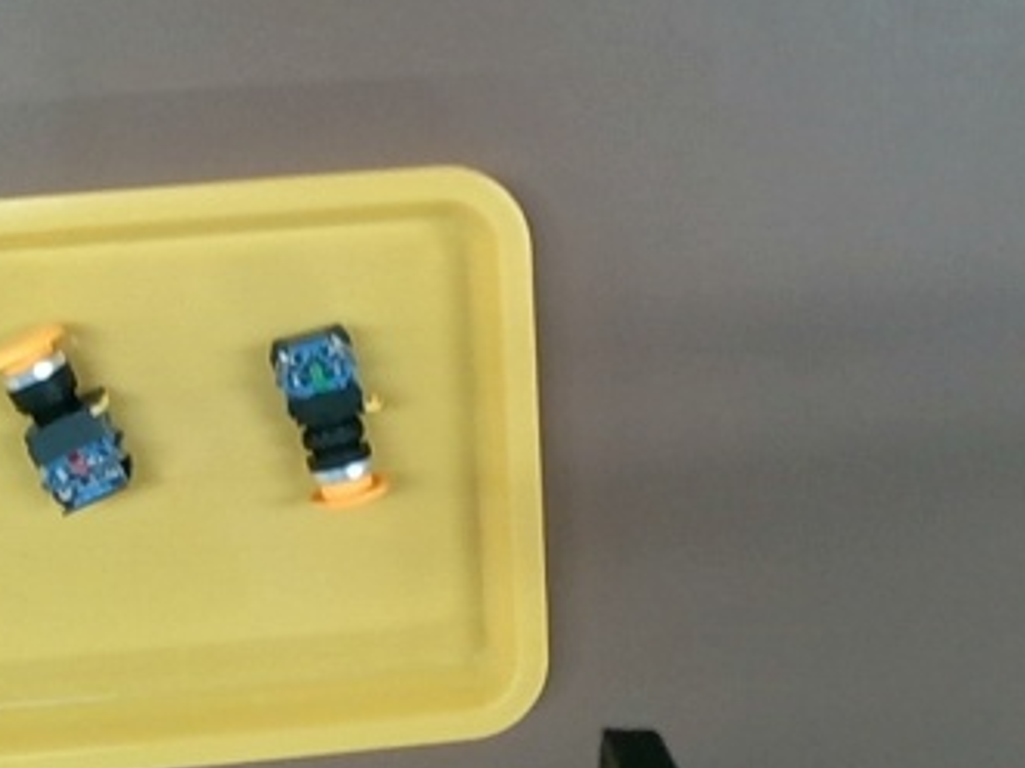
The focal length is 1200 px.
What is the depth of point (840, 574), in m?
0.583
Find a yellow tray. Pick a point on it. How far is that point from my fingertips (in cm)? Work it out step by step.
Where the fingertips would meet: at (278, 766), depth ≈ 16.4 cm
Yellow tray: at (209, 617), depth ≈ 56.7 cm
Ahead = object depth - fingertip depth = 56.7 - 16.4 = 40.3 cm
Right of the fingertips ≈ -6.0 cm
Down from the fingertips ≈ 7.6 cm
Straight-line distance = sqrt(ahead^2 + right^2 + down^2) = sqrt(40.3^2 + (-6.0)^2 + 7.6^2) = 41.4 cm
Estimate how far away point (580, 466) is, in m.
0.565
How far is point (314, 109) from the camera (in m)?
0.532
